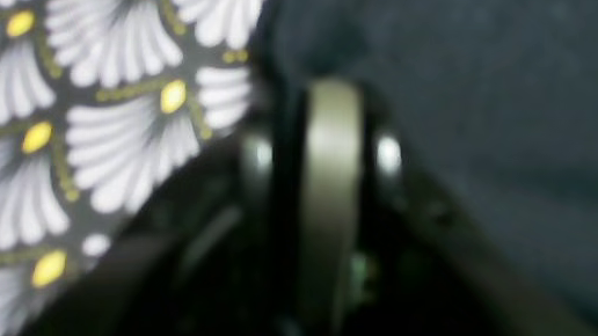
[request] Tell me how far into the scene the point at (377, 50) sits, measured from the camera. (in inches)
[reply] 4.8 in
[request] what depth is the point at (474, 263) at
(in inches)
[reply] 3.1 in
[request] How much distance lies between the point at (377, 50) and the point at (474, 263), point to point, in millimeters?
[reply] 57 mm
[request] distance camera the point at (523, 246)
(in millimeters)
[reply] 108 mm
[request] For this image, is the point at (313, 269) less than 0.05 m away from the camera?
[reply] no
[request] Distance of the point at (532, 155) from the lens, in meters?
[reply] 0.115 m
